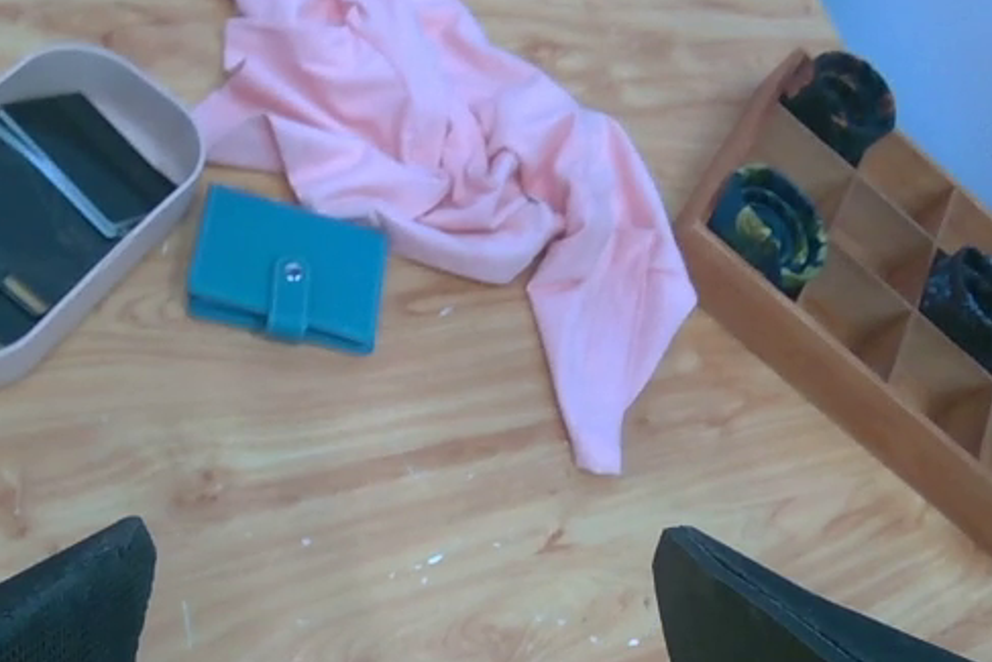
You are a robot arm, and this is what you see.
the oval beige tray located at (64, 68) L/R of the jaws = left
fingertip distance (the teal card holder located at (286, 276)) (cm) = 34.2
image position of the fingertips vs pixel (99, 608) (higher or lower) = higher
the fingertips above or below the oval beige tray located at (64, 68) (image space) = below
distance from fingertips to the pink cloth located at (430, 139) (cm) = 43.0
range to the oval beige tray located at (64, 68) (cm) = 45.3
